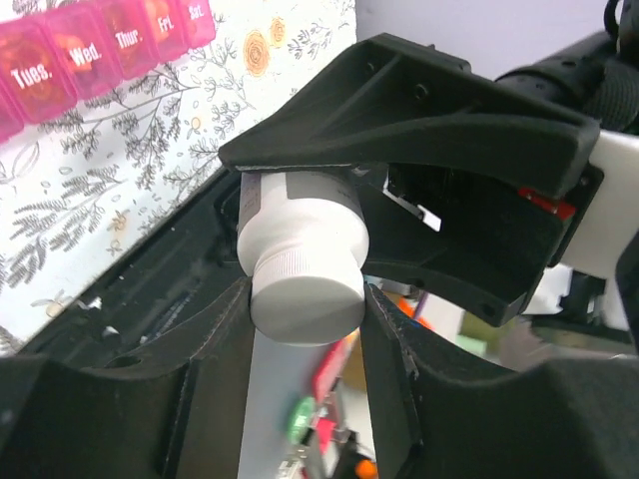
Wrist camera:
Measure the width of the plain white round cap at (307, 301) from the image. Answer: roughly 35 mm
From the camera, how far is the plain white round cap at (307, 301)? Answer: roughly 125 mm
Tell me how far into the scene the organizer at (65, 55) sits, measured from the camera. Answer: roughly 180 mm
